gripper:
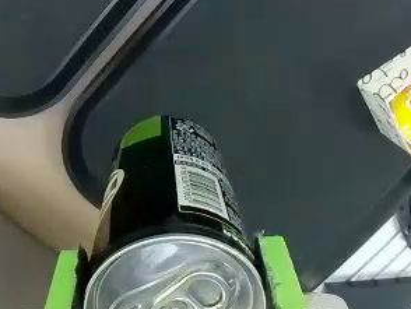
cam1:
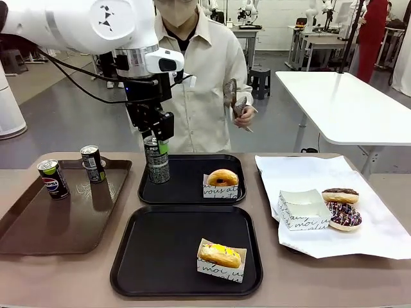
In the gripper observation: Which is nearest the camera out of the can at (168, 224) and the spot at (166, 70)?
can at (168, 224)
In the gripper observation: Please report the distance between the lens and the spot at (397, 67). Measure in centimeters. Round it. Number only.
38
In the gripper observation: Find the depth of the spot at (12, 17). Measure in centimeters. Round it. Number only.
33
